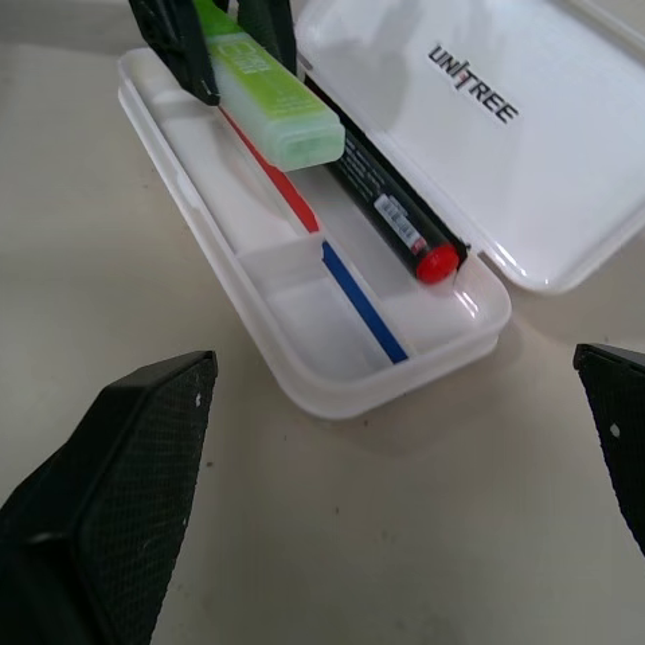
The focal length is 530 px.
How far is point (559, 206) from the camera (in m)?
0.18
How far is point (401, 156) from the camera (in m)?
0.22
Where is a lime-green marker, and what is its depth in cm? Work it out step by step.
Location: (286, 121)
Opposite edges: (231, 116), (279, 64)
Size in pixels = sqrt((279 - 231)**2 + (116 - 64)**2) = 71 px
True size ~ 2.6 cm
Depth = focal length * true size / size in pixels = 530 * 2.6 / 71 = 19.4 cm
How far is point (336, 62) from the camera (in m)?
0.25
